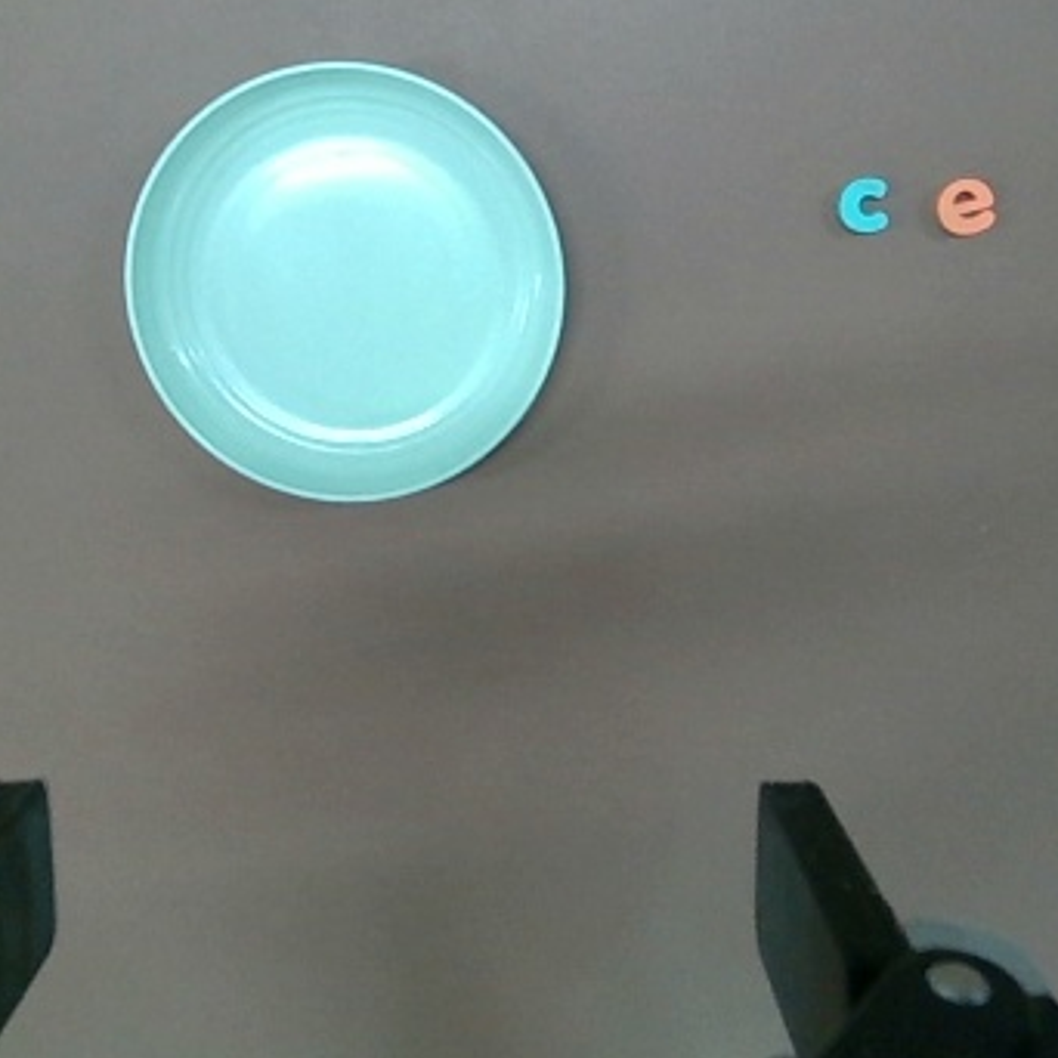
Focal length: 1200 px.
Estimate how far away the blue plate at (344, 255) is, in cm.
53.9
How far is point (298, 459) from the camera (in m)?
0.558
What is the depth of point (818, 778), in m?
0.589
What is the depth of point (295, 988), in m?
0.622
